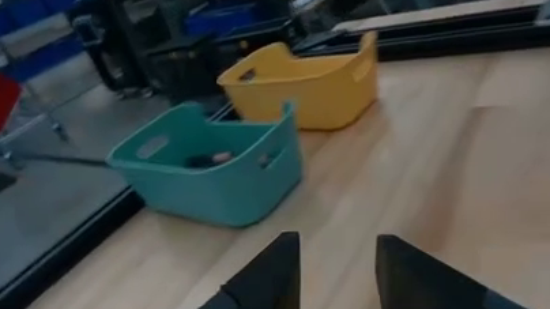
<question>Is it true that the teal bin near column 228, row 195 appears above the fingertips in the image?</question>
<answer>Yes</answer>
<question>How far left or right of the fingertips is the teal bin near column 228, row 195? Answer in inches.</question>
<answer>Left: 2.3in</answer>
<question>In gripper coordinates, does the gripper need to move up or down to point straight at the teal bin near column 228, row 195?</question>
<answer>Down</answer>
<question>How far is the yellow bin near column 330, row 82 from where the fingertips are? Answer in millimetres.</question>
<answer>294mm</answer>
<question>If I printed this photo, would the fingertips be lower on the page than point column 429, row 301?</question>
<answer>No</answer>
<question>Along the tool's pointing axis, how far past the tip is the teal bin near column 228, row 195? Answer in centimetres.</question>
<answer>18.4cm</answer>
